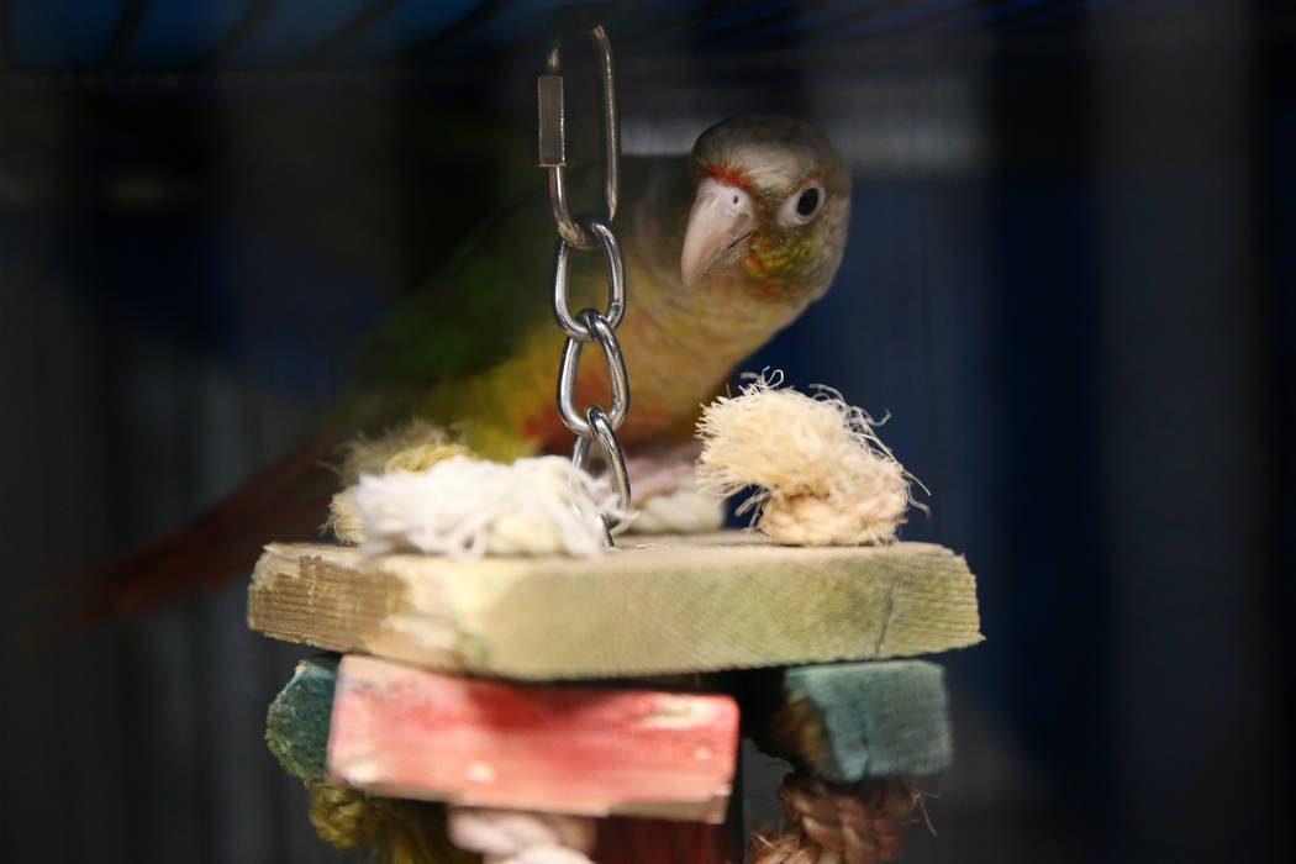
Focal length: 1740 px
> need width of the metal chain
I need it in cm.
about 1.2 cm
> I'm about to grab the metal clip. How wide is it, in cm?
about 1.5 cm
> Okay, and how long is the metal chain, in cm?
about 9.6 cm
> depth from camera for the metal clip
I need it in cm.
about 32.6 cm
